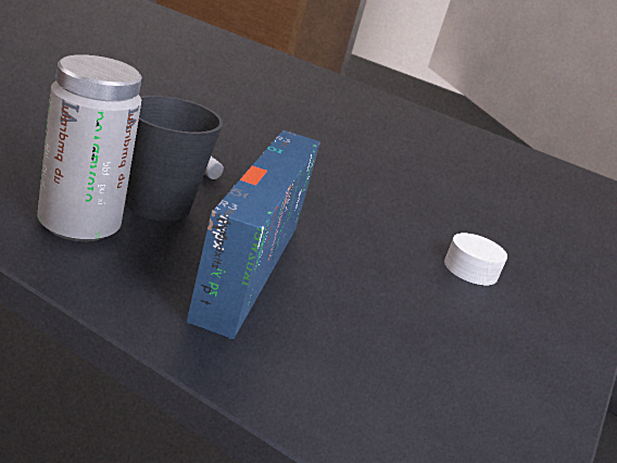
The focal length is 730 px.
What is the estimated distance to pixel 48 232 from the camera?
566 millimetres

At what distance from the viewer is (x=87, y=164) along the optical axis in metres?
0.530

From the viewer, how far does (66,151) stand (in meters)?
0.525

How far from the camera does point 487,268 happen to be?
0.674 metres

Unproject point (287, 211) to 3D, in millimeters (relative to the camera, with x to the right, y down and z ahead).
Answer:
(-17, -16, 569)

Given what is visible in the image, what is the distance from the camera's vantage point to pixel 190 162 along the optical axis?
602mm

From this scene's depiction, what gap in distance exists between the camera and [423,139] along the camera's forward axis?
3.357 feet

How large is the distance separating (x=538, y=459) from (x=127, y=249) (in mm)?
332

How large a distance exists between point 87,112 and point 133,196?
125mm

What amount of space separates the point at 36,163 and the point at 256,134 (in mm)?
292

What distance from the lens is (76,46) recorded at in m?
1.004

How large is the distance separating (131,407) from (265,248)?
1.243 meters

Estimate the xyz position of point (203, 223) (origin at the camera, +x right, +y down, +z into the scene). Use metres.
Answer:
(-0.093, -0.007, 0.646)

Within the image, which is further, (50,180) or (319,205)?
(319,205)

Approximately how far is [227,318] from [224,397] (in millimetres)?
64

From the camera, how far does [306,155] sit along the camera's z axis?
60.1 centimetres

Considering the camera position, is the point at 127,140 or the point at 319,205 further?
the point at 319,205

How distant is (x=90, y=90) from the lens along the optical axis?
0.506 metres

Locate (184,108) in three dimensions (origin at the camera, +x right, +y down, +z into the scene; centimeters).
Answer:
(-11.2, -11.1, 64.9)
